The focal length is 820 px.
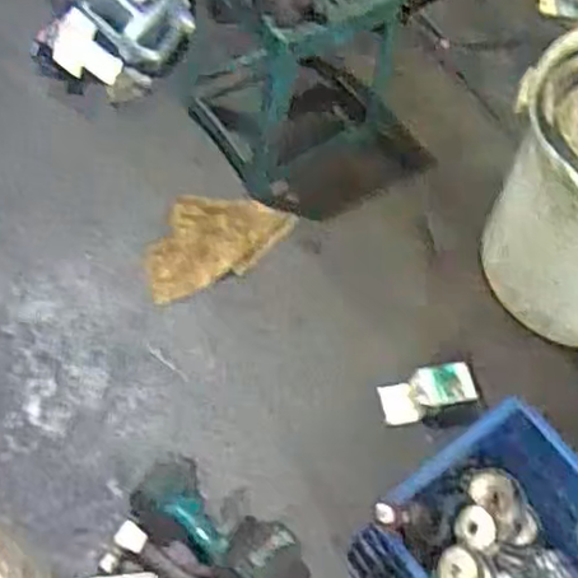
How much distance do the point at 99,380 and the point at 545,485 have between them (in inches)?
32.04

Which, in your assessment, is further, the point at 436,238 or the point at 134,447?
the point at 436,238

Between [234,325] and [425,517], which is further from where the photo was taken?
[234,325]

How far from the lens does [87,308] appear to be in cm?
166.0

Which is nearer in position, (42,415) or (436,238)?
(42,415)

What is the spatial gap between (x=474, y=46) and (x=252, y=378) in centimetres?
105.6

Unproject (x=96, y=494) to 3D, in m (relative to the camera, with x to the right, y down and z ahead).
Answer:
(-0.330, 0.346, 1.477)

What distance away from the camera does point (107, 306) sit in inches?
65.41

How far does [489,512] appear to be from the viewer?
1479mm

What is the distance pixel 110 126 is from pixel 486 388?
1.040 m

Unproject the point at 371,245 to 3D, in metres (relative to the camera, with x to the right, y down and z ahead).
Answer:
(0.180, -0.099, 1.794)

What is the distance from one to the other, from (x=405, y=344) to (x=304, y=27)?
670 mm

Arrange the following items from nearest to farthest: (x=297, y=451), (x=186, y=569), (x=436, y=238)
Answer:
(x=186, y=569), (x=297, y=451), (x=436, y=238)

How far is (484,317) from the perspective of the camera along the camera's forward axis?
1745mm

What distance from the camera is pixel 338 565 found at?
4.801 ft

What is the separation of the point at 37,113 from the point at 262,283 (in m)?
0.706

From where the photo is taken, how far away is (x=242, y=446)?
62.10 inches

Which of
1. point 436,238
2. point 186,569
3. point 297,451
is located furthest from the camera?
point 436,238

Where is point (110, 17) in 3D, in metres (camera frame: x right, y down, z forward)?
(-0.432, -0.655, 1.913)

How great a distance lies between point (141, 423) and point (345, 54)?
930 mm

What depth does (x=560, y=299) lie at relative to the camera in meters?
1.564

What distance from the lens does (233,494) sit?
152.2 centimetres

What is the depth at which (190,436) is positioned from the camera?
156.9 cm
